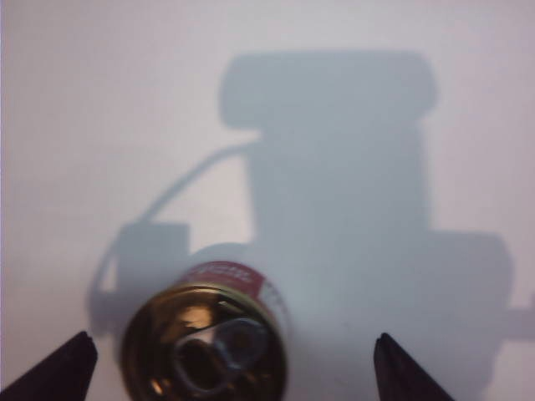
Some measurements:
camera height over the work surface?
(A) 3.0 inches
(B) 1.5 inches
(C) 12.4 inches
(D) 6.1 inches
D
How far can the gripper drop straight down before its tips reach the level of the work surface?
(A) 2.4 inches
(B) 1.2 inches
A
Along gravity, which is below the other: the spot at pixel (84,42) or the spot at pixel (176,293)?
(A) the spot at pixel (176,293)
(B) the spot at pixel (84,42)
B
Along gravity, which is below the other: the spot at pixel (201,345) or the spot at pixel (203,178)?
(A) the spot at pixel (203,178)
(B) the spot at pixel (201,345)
A
